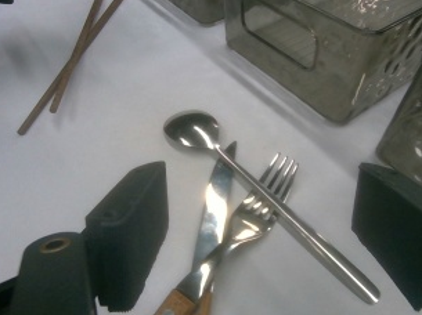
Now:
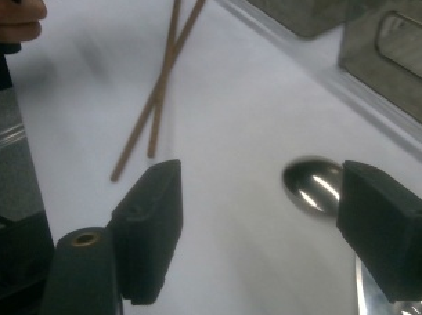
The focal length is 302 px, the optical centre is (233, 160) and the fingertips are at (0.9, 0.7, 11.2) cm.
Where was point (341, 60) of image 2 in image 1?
[228, 40]
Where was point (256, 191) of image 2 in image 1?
[142, 137]
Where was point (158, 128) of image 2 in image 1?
[63, 91]
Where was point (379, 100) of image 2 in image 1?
[255, 69]
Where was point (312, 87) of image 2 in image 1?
[202, 61]
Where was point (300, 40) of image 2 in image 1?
[201, 26]
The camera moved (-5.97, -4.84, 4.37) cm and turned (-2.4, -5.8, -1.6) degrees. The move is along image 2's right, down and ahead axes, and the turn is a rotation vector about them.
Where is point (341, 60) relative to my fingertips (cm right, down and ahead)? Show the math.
In image 1: (228, 40)
Lens distortion: small
Without the rotation = (228, 40) rotated by (2.4, 5.8, 1.6) degrees = (262, 25)
Parallax in x = 262 − 341 = -79 px
Pixels from centre = 262 − 233 = 29 px
Depth = (focal length × move right − pixels from centre × move ahead) / parallax = (302 × (-5.97) − 29 × 4.37) / (-79) = (-1802.94 − 126.73) / (-79) = -1929.67 / (-79) = 24.4 cm
Right of the camera = (x − centre x) × depth / focal length = (341 − 233) × 24.4 / 302 = 8.7 cm
Down from the camera = (y − centre y) × depth / focal length = (60 − 160) × 24.4 / 302 = -8.1 cm
From the fingertips = (right, down, depth) − fingertips = (8.7, -8.1, 24.4) − (0.9, 0.7, 11.2) = (7.8, -8.8, 13.2) cm
Between the fingers? no
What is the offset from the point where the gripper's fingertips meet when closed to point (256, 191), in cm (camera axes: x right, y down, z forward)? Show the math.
In image 1: (142, 137)
Lens distortion: small
Without the rotation = (142, 137) rotated by (2.4, 5.8, 1.6) degrees = (175, 123)
Parallax in x = 175 − 256 = -81 px
Pixels from centre = 175 − 233 = -58 px
Depth = (focal length × move right − pixels from centre × move ahead) / parallax = (302 × (-5.97) − (-58) × 4.37) / (-81) = (-1802.94 − (-253.46)) / (-81) = -1549.48 / (-81) = 19.1 cm
Right of the camera = (x − centre x) × depth / focal length = (256 − 233) × 19.1 / 302 = 1.5 cm
Down from the camera = (y − centre y) × depth / focal length = (191 − 160) × 19.1 / 302 = 2.0 cm
From the fingertips = (right, down, depth) − fingertips = (1.5, 2.0, 19.1) − (0.9, 0.7, 11.2) = (0.6, 1.3, 7.9) cm
Between the fingers? no
